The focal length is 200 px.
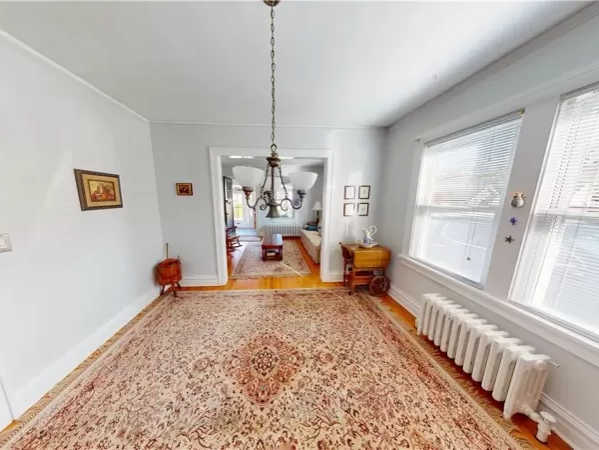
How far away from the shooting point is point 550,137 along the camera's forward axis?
142cm

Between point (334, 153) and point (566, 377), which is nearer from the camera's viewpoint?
point (566, 377)

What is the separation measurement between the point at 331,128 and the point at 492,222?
2037 mm

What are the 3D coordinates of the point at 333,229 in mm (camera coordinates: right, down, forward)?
(455, 69, 3129)

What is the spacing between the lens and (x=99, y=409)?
1.22 meters

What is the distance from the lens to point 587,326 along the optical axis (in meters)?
1.32

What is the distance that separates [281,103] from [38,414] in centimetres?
310

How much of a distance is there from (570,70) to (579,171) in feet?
1.89

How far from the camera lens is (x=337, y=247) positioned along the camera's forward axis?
3213 millimetres

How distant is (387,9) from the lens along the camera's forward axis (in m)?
1.14

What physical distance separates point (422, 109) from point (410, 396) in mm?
2670

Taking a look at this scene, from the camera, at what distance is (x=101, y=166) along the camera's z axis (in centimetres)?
178

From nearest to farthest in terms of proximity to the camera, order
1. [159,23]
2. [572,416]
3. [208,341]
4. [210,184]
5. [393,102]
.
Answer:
[159,23]
[572,416]
[208,341]
[393,102]
[210,184]

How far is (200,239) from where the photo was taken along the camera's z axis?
283cm

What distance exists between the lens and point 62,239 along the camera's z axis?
142cm

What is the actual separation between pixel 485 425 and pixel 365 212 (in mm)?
2288

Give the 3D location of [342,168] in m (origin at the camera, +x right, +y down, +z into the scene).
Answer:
(0.56, -0.81, 2.98)

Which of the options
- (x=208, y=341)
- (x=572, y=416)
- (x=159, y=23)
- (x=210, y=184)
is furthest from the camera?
(x=210, y=184)

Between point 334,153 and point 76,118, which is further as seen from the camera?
point 334,153

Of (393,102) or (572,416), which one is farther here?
(393,102)

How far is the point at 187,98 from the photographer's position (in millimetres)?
1943

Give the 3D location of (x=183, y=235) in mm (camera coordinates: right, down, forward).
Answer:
(-1743, 154, 2775)

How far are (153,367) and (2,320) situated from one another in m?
0.98
